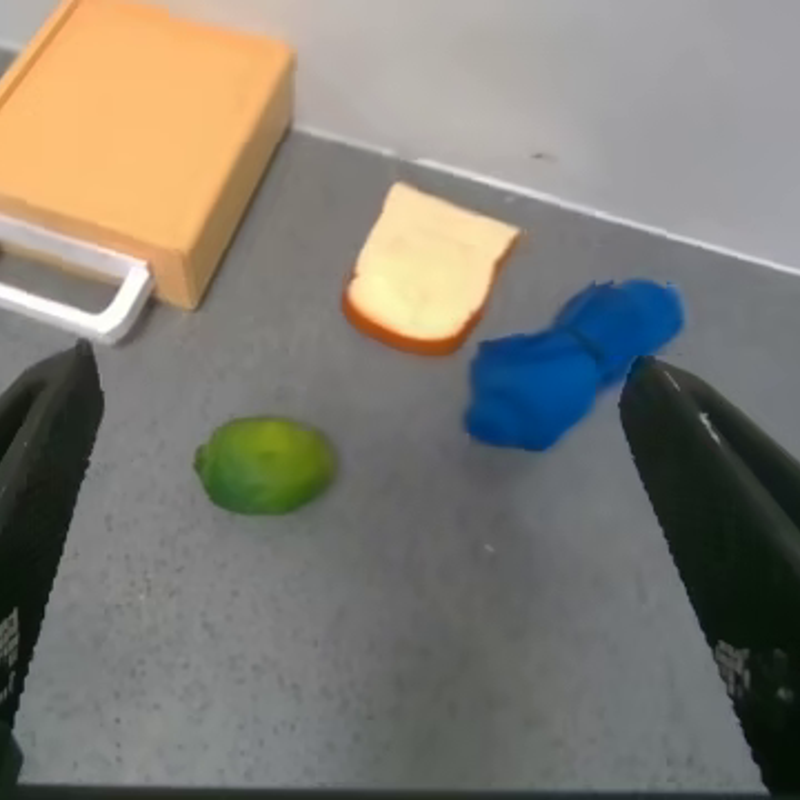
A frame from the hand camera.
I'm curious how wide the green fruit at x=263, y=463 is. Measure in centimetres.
Maybe 5.8 centimeters.
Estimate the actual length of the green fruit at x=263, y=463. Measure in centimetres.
Probably 8.7 centimeters.
